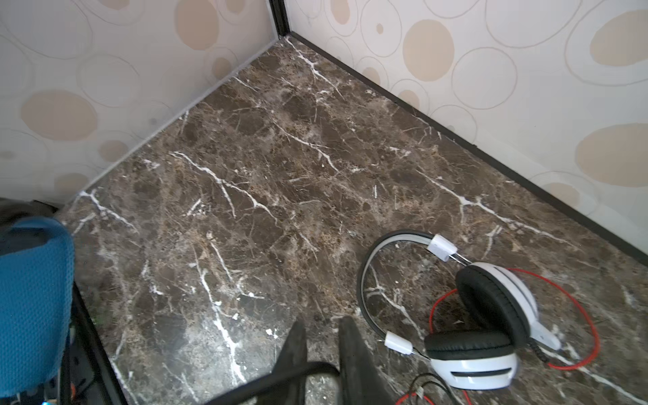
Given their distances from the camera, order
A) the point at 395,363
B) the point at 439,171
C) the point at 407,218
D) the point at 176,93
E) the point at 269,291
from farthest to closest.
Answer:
the point at 176,93
the point at 439,171
the point at 407,218
the point at 269,291
the point at 395,363

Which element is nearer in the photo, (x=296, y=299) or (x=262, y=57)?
(x=296, y=299)

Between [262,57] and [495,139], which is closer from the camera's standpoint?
[495,139]

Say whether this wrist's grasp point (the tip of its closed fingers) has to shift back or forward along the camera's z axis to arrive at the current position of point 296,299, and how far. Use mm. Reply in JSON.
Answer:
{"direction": "forward", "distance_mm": 287}

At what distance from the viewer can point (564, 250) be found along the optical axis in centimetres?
37.2

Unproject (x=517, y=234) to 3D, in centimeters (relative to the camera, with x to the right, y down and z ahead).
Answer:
(33.1, 5.7, 38.8)

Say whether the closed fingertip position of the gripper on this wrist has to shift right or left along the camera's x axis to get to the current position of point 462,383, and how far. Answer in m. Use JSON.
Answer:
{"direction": "right", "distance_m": 0.161}

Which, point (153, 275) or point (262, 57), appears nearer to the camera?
point (153, 275)

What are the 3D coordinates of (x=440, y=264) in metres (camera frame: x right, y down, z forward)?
(0.197, 0.102, 0.382)

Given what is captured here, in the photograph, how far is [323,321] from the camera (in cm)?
36.5

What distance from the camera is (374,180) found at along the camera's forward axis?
449 mm

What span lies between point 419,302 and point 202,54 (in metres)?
0.711

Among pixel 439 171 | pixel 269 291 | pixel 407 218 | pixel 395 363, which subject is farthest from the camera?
pixel 439 171

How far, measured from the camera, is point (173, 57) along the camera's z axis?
53.7 cm

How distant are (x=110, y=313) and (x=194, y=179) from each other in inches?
10.42

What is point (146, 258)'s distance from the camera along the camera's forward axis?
1.420ft

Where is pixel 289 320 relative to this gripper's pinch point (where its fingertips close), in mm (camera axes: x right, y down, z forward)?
(-55, 134, 277)

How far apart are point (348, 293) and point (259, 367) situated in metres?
0.173

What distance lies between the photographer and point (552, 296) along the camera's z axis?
1.146 ft

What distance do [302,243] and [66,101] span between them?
53.9 cm

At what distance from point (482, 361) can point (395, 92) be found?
50.3cm

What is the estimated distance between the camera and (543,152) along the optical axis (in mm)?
399

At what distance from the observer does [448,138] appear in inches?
18.48

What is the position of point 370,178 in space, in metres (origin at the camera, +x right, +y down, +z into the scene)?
(0.092, -0.038, 0.452)

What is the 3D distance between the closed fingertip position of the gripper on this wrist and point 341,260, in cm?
31.0

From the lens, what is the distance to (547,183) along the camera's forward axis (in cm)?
42.3

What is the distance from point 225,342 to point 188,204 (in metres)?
0.260
